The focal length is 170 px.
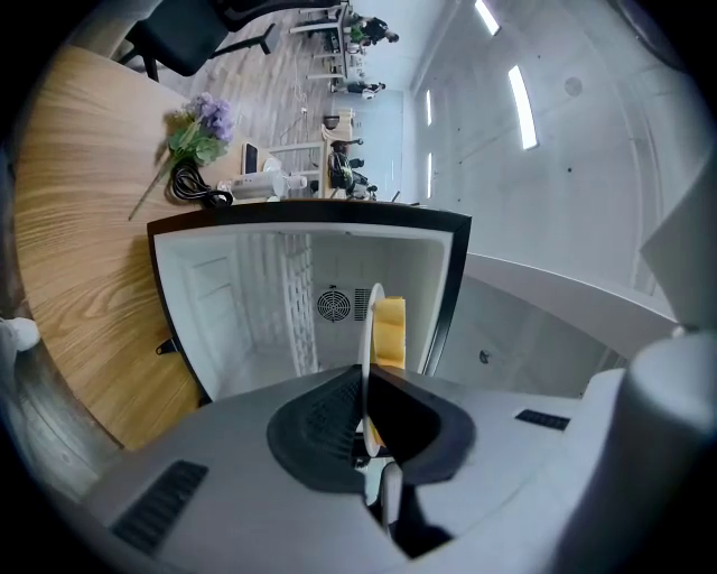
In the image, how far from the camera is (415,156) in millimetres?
4108

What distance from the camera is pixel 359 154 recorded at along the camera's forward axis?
159.42 inches

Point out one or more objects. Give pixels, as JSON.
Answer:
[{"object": "thin white plate", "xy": [366, 335]}]

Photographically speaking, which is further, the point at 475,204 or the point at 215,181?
the point at 475,204

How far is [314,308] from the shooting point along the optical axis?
410 mm

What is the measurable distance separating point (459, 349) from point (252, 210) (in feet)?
13.466

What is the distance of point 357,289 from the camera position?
40.3 centimetres

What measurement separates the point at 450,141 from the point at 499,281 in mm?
4799

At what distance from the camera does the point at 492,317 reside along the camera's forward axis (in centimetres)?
246.4

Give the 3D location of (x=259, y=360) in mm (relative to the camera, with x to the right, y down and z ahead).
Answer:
(-287, 214, 416)

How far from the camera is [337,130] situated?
132.39 inches

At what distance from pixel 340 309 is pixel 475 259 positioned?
140.5 cm

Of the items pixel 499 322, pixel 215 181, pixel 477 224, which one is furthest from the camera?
pixel 477 224

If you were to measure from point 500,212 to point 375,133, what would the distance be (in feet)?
12.812

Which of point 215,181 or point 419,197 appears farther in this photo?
point 419,197

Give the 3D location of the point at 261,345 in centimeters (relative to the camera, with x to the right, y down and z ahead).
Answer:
(-29.2, 17.9, 44.3)

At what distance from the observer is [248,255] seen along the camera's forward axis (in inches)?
14.54

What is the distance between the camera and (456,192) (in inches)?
142.38
